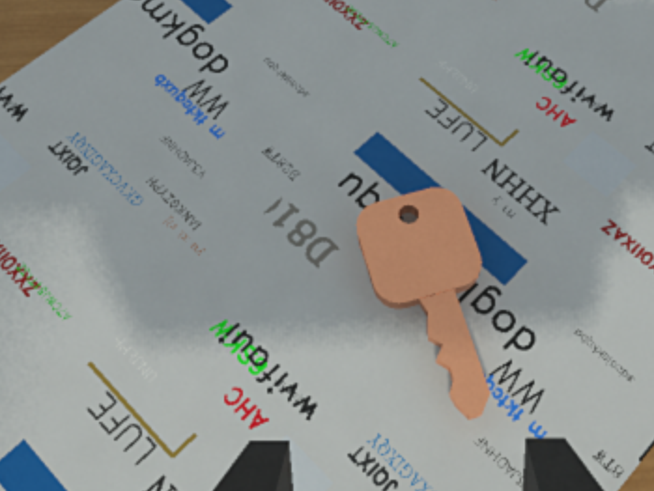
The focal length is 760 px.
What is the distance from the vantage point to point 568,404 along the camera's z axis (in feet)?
0.443

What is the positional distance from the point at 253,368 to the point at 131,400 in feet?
0.071

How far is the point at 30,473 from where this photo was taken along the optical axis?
5.43 inches

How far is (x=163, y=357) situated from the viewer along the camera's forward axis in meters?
0.144

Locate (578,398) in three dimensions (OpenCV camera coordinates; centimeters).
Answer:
(4.6, 2.8, 13.5)

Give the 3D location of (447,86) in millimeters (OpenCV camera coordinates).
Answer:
(26, -34, 162)

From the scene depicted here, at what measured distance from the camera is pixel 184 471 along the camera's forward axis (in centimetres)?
13.6

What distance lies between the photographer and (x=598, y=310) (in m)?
0.141

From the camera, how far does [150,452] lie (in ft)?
0.452

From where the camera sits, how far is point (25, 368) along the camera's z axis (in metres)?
0.145

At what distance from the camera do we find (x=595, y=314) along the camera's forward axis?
14.1 cm
